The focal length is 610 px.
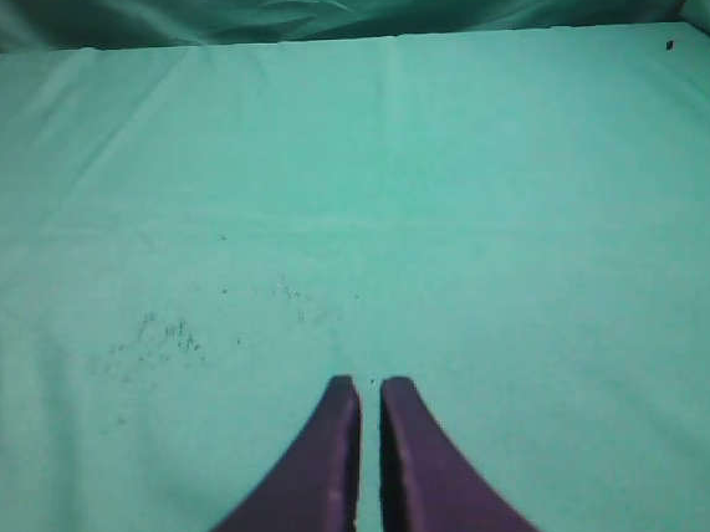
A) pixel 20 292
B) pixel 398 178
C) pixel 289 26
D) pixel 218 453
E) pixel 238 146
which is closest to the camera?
pixel 218 453

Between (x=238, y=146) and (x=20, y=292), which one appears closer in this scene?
(x=20, y=292)

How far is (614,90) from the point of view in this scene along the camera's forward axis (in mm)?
503

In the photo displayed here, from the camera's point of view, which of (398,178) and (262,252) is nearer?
(262,252)

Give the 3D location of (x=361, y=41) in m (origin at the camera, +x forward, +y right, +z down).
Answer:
(0.648, 0.007, -0.241)

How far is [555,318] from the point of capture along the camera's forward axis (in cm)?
31.6

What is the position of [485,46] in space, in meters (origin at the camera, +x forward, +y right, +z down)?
(0.602, 0.131, -0.220)

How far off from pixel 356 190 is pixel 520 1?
0.35 metres

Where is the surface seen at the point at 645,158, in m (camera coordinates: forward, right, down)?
(0.420, 0.203, -0.075)

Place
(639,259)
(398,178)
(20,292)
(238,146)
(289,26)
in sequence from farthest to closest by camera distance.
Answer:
(289,26), (238,146), (398,178), (20,292), (639,259)

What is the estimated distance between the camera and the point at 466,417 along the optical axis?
278mm

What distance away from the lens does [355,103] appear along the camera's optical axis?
0.53m

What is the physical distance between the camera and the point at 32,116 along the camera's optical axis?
1.900 ft

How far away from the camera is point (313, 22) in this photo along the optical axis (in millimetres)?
684

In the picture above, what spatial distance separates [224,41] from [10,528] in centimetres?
58.8

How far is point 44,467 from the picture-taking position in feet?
0.92

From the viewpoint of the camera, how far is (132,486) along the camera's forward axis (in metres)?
0.27

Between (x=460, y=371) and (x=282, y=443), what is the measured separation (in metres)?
0.09

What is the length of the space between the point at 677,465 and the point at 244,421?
0.610ft

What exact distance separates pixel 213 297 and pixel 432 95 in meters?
0.28

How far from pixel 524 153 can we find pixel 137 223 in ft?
0.92

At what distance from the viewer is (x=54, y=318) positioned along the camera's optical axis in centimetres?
35.7

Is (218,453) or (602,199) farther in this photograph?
(602,199)
